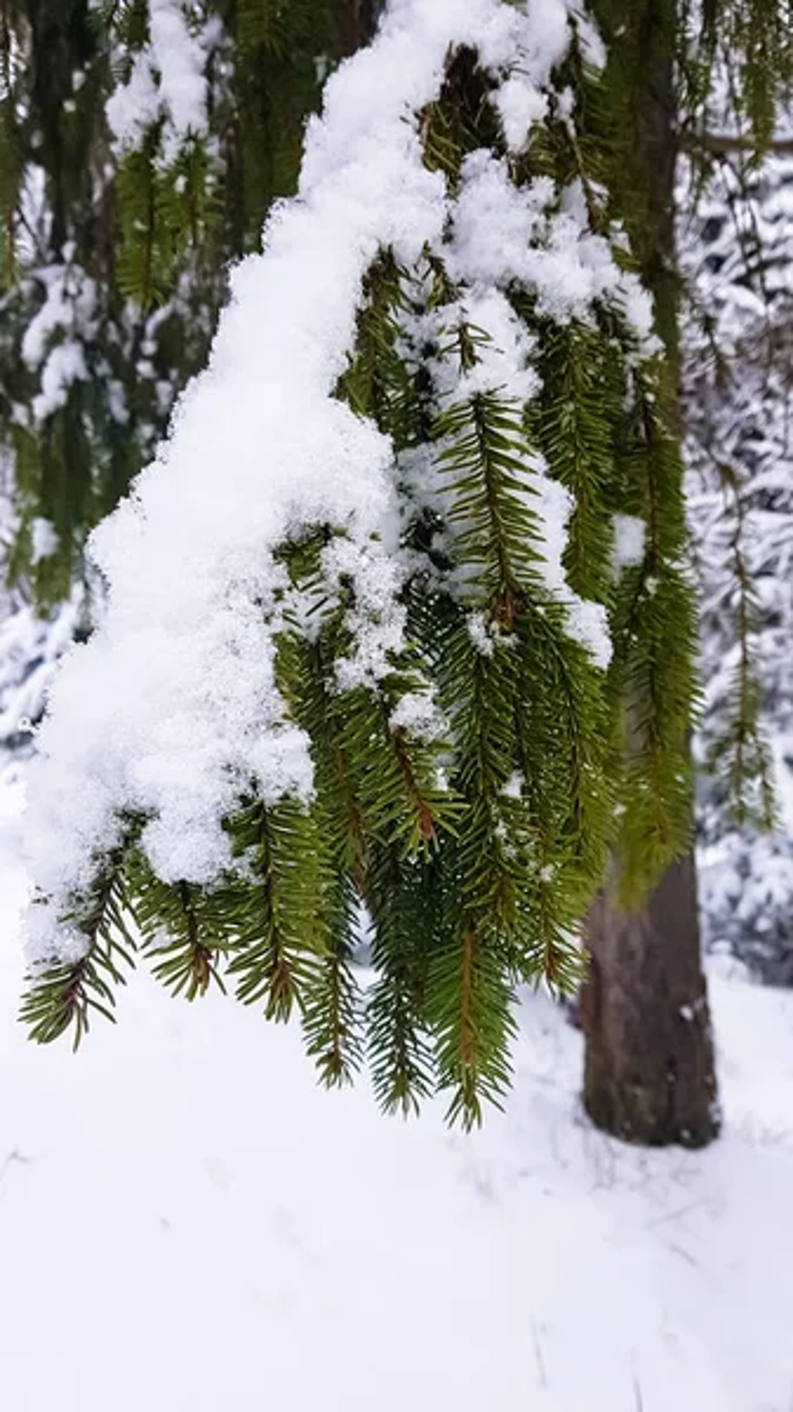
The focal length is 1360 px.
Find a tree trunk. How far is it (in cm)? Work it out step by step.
Position in the image: (650, 1020)
Endpoints: (652, 1144), (664, 874)
Apparent span = √((664 − 652)² + (1144 − 874)²) = 270 px
Real span ≈ 52.0 cm
Distance = focal length × real span ÷ apparent span = 1360 × 52.0 ÷ 270 = 261.9 cm
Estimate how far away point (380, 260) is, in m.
1.150
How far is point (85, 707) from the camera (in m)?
1.041
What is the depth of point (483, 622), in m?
1.107
